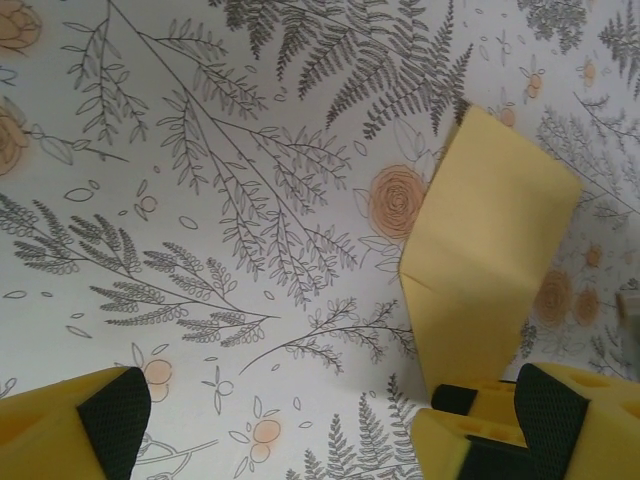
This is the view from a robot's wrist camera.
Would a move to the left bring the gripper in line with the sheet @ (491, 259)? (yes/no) No.
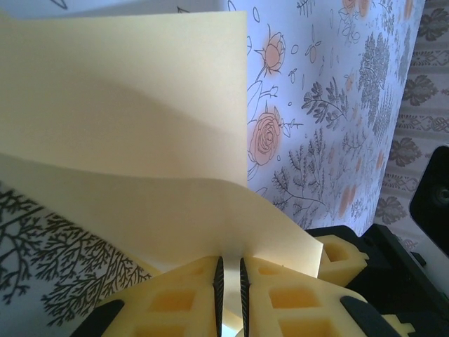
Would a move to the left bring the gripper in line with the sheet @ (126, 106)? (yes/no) Yes.
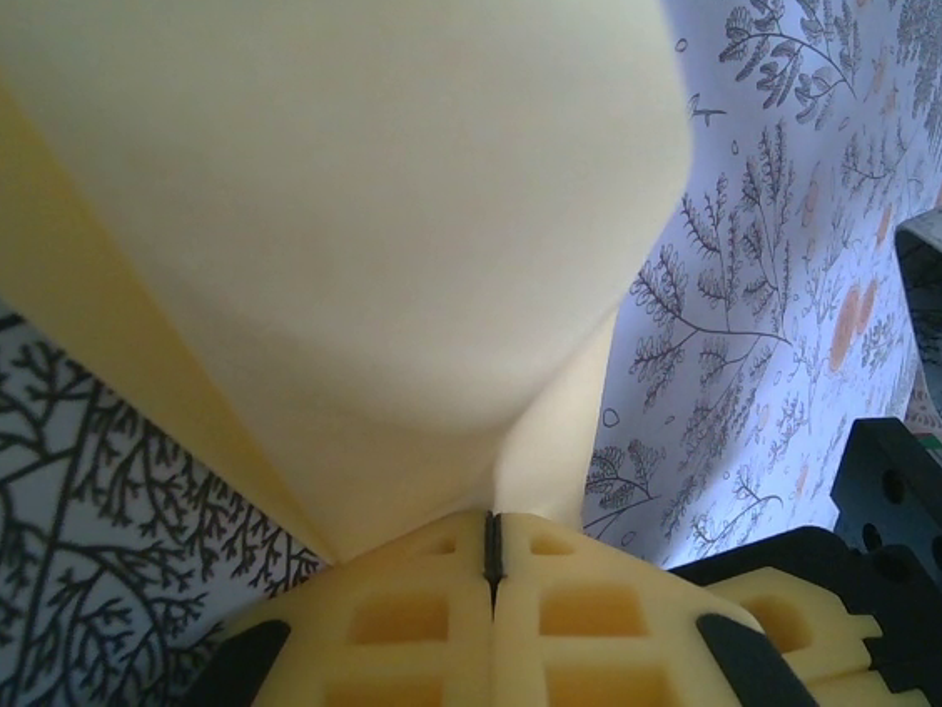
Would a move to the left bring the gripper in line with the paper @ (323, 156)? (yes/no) Yes.
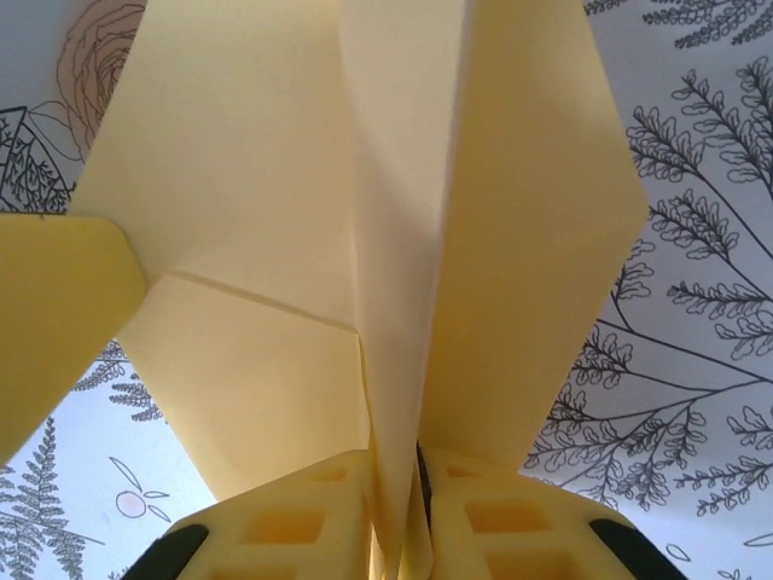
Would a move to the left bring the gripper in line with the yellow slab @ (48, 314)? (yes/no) Yes.
